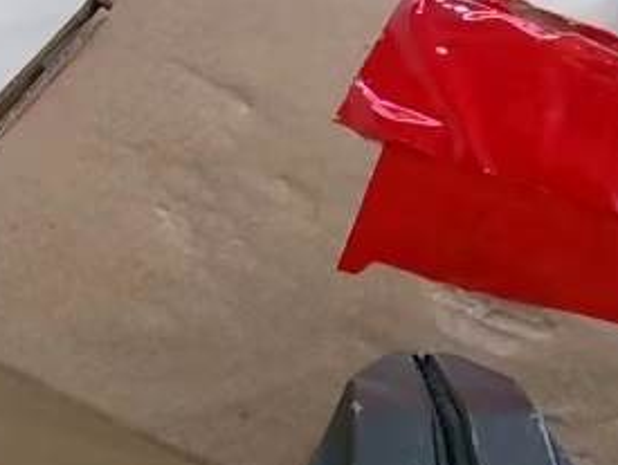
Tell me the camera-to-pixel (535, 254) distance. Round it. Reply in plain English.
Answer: Its depth is about 12 cm.
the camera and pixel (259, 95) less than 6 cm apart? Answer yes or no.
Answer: No.
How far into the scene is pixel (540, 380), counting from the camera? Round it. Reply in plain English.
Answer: Depth: 10 cm.
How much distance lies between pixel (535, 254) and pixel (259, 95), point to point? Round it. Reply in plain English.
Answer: Roughly 5 cm in a straight line.
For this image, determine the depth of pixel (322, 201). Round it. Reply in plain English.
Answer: Its depth is about 12 cm.
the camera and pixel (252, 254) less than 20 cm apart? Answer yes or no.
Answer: Yes.
